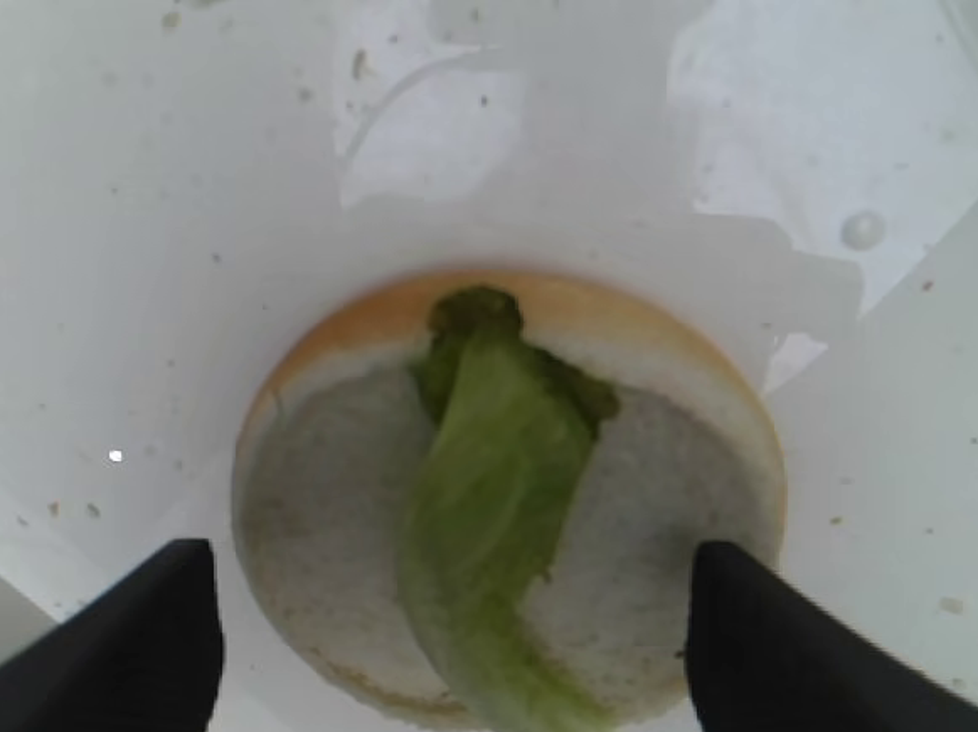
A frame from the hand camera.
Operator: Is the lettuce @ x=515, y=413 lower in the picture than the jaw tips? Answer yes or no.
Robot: No
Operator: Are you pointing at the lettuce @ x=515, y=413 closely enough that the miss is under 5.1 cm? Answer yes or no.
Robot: Yes
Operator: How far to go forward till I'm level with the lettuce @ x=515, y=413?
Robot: 0.005 m
